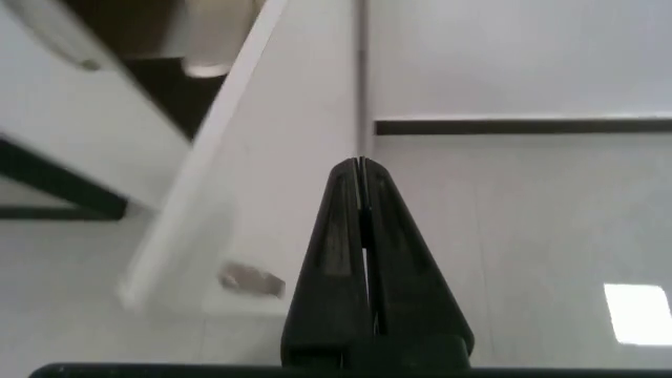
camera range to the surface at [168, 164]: 0.760 metres
